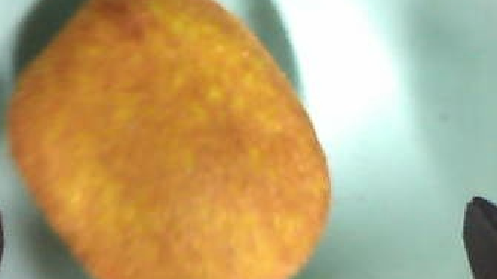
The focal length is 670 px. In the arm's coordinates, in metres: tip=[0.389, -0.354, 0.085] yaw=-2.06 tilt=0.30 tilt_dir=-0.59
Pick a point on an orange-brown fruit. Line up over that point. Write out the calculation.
Orange-brown fruit: at (168, 147)
Where the gripper would land: (241, 213)
Offset right in the picture ≈ -0.014 m
Offset up in the picture ≈ 0.013 m
Picture right, in the arm's axes = (cos(yaw), sin(yaw)) = (cos(-2.06), sin(-2.06)) = (-0.470, -0.883)
Picture up, in the arm's axes = (-sin(yaw), cos(yaw)) = (0.883, -0.470)
Move = offset right × picture right + offset up × picture up = -0.014 × (-0.470, -0.883) + 0.013 × (0.883, -0.470) = (0.018, 0.006) m
Goal = tip + move = (0.389, -0.354) + (0.018, 0.006) = (0.407, -0.348) m
Distance to move = √(0.018² + 0.006²) = 0.019 m
Lined up before moving (within 0.02 m)? 0.019 < 0.02, so yes
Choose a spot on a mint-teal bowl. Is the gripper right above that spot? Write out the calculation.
Mint-teal bowl: at (448, 71)
Where the gripper would land: (241, 213)
Offset right in the picture ≈ 0.049 m
Offset up in the picture ≈ 0.024 m
Picture right, in the arm's axes = (cos(yaw), sin(yaw)) = (cos(-2.06), sin(-2.06)) = (-0.470, -0.883)
Picture up, in the arm's axes = (-sin(yaw), cos(yaw)) = (0.883, -0.470)
Move = offset right × picture right + offset up × picture up = 0.049 × (-0.470, -0.883) + 0.024 × (0.883, -0.470) = (-0.002, -0.055) m
Goal = tip + move = (0.389, -0.354) + (-0.002, -0.055) = (0.387, -0.409) m
Distance to move = √((-0.002)² + (-0.055)²) = 0.055 m
Lined up (within 0.02 m)? 0.055 ≥ 0.02, so no
